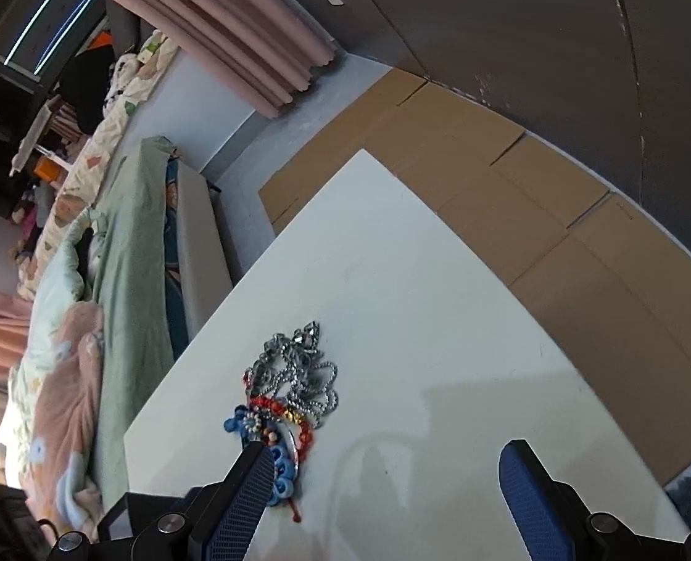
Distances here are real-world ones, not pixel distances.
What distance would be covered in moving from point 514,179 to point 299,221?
1.915ft

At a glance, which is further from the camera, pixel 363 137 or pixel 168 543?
pixel 363 137

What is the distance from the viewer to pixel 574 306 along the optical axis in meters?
0.546

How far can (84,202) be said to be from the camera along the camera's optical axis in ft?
4.751

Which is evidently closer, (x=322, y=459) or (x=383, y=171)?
(x=322, y=459)

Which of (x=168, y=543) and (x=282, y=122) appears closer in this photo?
(x=168, y=543)

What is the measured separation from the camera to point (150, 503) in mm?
254

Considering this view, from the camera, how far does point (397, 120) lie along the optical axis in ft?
3.451

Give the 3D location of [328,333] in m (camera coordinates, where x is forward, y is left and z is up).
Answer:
(0.246, 0.011, -0.034)

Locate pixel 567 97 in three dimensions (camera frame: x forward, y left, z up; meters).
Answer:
(0.512, -0.357, 0.331)

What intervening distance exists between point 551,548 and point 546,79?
0.693 meters

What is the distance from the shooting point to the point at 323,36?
55.52 inches

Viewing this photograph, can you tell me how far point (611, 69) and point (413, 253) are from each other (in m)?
0.436

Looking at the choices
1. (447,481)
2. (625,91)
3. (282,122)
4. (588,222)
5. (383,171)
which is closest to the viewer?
(447,481)

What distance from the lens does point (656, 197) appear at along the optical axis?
46.1 cm

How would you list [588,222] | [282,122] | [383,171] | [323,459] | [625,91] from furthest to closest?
[282,122] > [588,222] > [625,91] > [383,171] > [323,459]

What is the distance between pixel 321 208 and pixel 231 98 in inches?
59.11

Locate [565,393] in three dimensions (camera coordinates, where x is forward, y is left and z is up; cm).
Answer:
(13.9, -9.5, -4.6)

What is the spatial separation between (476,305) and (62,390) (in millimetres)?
743

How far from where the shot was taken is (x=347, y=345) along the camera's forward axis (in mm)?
231

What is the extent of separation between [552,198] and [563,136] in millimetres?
137

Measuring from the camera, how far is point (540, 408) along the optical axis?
14.4 centimetres

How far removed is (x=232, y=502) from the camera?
7.6cm
